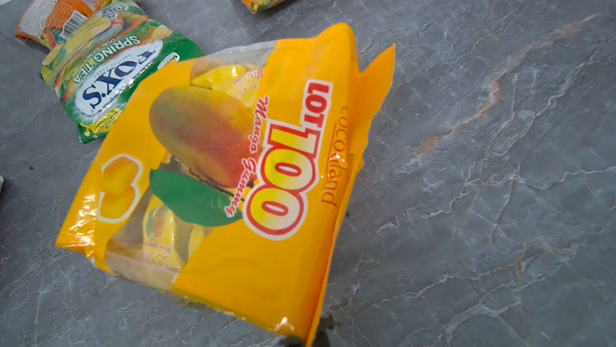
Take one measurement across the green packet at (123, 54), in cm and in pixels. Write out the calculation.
Actual span ≈ 12.0 cm
Opposite edges: (63, 104), (161, 24)
Apparent span = sqrt((161 - 63)^2 + (104 - 24)^2) = 127 px
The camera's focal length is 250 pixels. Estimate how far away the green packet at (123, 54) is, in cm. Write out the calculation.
Distance = focal length * actual span / apparent span = 250 * 12.0 / 127 = 23.6 cm
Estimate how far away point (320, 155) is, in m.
0.108
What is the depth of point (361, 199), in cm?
17.7
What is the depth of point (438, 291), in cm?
14.9
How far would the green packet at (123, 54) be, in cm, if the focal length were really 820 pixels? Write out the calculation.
Distance = focal length * actual span / apparent span = 820 * 12.0 / 127 = 77.5 cm
